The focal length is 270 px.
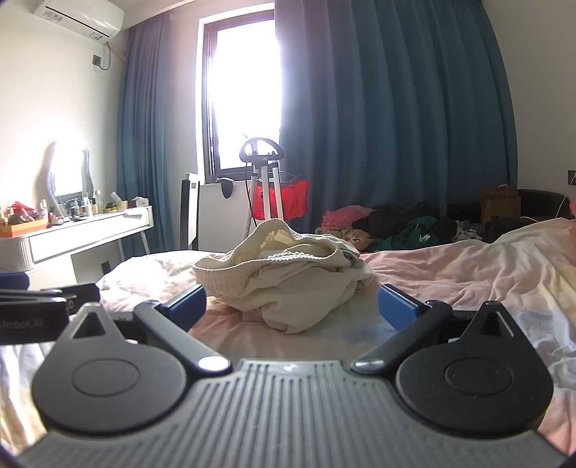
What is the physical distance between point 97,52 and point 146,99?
67.2 cm

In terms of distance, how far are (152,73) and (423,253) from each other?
2.243m

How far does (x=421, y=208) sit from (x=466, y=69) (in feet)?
3.836

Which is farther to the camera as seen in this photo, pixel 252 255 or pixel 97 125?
pixel 97 125

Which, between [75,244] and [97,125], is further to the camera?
[97,125]

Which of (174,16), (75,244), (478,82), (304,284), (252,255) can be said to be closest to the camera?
(304,284)

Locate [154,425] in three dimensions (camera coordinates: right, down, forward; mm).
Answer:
(-26, 37, 34)

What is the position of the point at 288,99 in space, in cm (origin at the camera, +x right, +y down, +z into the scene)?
(-3.1, -82.3, 163.9)

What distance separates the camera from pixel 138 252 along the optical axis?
1.858m

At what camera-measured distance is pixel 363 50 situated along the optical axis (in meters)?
1.497

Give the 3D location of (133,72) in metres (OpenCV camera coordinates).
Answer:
(-1.346, -1.278, 1.679)

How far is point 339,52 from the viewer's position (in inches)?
59.95

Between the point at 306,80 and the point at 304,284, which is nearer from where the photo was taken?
the point at 304,284

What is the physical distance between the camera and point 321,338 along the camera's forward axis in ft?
1.298

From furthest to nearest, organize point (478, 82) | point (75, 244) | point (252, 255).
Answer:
point (478, 82), point (75, 244), point (252, 255)

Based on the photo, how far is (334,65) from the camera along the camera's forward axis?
1.546m

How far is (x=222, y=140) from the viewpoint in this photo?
76.86 inches

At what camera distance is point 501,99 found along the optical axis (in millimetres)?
1387

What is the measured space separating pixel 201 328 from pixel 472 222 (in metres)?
1.761

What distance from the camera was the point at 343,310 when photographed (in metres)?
0.480

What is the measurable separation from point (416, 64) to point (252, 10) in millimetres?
1363

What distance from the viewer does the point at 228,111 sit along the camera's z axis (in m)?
1.888

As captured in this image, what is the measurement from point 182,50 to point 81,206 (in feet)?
4.760
